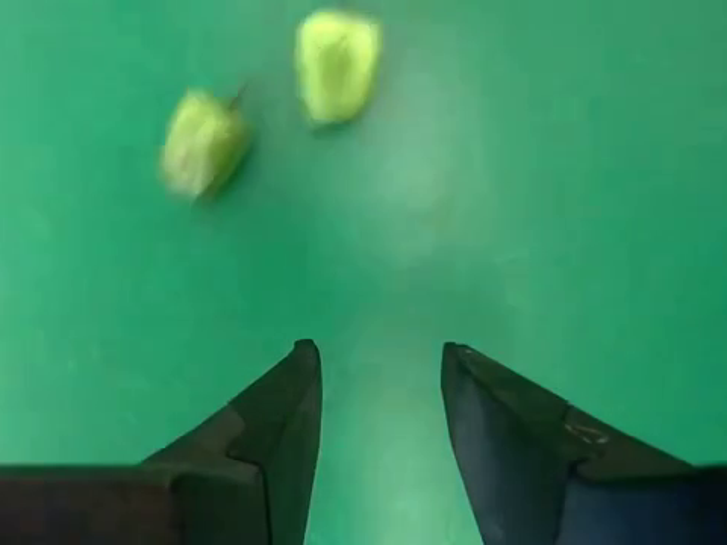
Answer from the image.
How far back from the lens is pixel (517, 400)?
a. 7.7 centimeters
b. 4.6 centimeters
a
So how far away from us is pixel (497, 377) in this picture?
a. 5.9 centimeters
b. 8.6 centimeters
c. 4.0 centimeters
b
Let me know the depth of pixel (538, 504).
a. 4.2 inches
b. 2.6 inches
b
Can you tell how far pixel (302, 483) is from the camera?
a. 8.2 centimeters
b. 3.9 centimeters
a
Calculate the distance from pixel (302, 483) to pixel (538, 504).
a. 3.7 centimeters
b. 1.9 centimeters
a
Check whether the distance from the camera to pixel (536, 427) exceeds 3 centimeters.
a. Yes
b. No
a
